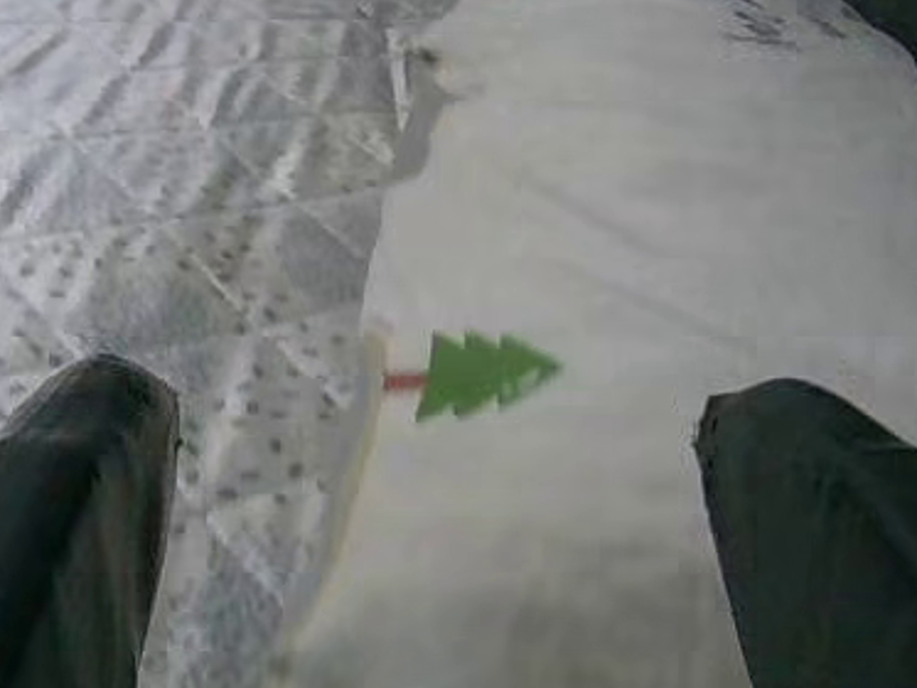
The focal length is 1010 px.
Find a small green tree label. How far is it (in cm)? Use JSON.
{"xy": [485, 374], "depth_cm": 32.1}
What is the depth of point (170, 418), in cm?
10.1
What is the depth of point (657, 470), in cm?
28.0
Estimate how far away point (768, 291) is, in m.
0.32
